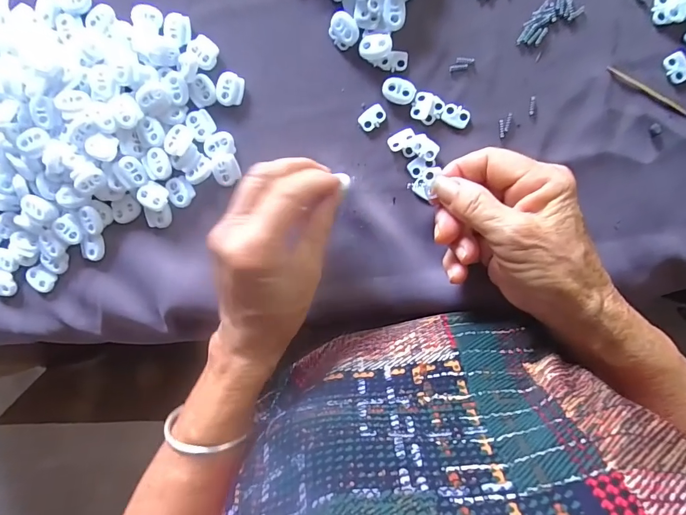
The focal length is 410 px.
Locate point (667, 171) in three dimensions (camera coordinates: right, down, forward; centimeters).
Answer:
(21.5, -5.7, 27.4)

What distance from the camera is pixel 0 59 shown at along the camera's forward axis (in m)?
0.292

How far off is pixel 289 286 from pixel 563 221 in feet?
0.511

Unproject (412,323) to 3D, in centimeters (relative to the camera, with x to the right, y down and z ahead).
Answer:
(4.8, 4.6, 28.8)

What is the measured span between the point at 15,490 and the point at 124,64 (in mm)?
2159

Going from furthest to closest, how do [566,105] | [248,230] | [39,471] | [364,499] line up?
[39,471] > [566,105] > [248,230] > [364,499]

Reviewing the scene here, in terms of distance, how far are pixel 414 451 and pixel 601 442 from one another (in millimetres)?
80

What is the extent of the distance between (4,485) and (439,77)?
2.277 meters

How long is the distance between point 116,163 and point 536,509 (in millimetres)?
317

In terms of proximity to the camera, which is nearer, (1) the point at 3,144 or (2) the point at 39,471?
(1) the point at 3,144

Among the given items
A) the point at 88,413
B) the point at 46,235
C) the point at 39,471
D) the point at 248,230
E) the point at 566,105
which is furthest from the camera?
the point at 39,471

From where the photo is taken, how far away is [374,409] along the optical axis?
223mm

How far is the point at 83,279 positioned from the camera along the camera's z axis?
1.062ft

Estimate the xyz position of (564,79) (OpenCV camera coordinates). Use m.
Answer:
(0.146, -0.118, 0.273)

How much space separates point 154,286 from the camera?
309 mm

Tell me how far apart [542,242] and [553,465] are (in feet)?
0.353

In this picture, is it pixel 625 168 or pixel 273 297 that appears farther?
pixel 625 168

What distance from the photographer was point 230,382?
248 millimetres

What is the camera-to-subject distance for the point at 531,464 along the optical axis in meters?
0.179

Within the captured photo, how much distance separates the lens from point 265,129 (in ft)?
0.985

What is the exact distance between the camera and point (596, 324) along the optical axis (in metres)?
0.225

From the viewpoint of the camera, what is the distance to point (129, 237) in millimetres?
315

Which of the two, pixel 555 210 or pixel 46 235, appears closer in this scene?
pixel 555 210
